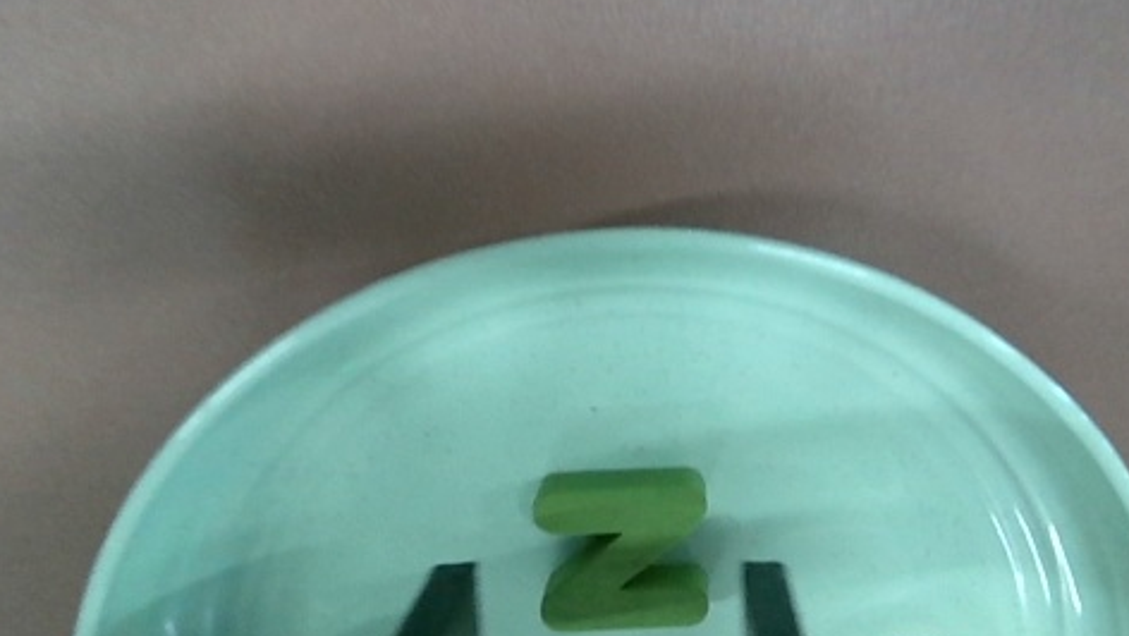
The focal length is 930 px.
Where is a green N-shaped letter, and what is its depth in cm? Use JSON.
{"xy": [623, 546], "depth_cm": 17.2}
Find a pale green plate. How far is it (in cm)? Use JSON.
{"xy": [326, 436], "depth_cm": 16.7}
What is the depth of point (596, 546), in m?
0.17
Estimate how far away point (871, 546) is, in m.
0.18
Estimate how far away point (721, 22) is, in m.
0.16
